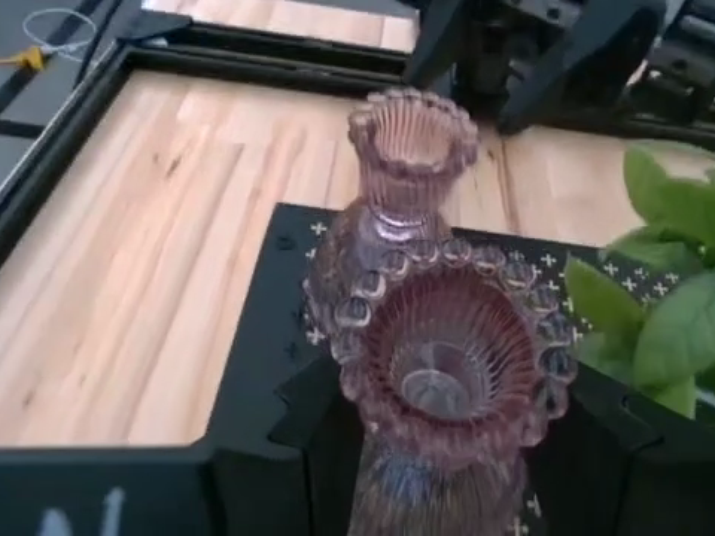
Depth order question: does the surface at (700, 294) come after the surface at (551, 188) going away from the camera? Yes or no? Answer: no
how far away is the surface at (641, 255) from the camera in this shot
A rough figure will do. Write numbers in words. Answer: ten centimetres
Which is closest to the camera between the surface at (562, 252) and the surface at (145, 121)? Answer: the surface at (562, 252)
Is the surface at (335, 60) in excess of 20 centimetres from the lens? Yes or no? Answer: yes
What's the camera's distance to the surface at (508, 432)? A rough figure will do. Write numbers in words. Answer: eight centimetres
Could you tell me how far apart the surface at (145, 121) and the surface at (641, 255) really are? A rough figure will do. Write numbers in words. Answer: forty-eight centimetres
